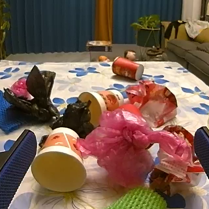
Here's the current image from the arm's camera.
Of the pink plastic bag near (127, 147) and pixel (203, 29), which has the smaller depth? pink plastic bag near (127, 147)
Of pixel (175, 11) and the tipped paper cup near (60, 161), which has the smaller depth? tipped paper cup near (60, 161)
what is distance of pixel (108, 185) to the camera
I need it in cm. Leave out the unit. 28.0
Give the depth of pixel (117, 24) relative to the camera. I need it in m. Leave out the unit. 3.357
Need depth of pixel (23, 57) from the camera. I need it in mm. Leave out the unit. 3238
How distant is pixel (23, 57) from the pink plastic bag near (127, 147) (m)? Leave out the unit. 3.433
